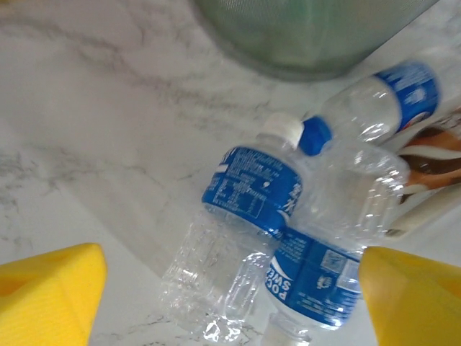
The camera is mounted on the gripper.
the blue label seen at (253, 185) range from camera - 180 millimeters.
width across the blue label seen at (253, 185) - 59 millimeters.
